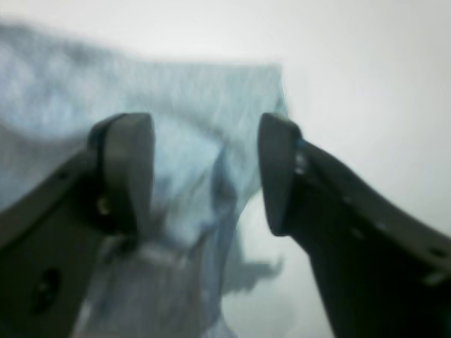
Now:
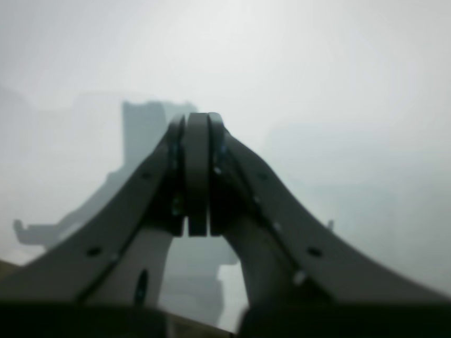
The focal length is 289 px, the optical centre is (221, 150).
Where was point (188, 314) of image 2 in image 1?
out of view
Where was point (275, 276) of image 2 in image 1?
on the gripper
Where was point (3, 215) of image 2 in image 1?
out of view
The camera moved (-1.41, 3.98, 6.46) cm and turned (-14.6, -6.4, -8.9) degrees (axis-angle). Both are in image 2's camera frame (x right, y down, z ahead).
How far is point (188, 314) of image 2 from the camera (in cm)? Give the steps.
In image 1: out of view, so can't triangulate
Depth by eye ≈ 17.8 cm
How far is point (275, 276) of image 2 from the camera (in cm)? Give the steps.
In image 1: it moves with the camera, so can't triangulate
Depth by eye ≈ 6.5 cm
